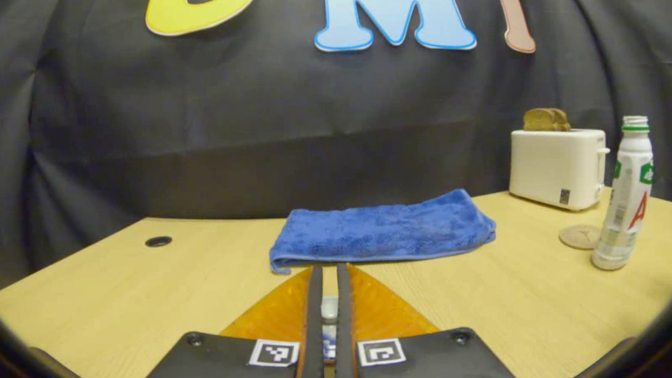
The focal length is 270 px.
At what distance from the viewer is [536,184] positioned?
46.0 centimetres

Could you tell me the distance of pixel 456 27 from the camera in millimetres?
463

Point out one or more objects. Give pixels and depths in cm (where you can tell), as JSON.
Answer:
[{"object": "folded blue towel", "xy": [383, 231], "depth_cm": 40.7}, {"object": "round coaster", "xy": [579, 237]}, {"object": "bottle", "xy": [624, 195]}]

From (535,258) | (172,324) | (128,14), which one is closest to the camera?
(172,324)

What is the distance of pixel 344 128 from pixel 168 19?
20.70 inches

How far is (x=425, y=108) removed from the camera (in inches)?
20.23

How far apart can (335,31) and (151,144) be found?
503mm

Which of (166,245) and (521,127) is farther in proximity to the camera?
(521,127)

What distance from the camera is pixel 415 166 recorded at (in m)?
0.552

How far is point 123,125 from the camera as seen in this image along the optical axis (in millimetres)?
478

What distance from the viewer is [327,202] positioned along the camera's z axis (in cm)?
57.2

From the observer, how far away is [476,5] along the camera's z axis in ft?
1.476

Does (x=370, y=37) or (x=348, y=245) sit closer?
(x=348, y=245)

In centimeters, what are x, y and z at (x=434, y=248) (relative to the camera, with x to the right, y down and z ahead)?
(14.5, 10.4, 37.1)

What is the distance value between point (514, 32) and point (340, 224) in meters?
0.710

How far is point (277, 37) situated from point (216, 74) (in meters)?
0.157

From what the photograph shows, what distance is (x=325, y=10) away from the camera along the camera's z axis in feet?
1.450

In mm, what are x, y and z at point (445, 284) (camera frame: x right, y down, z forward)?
(136, 141, 298)
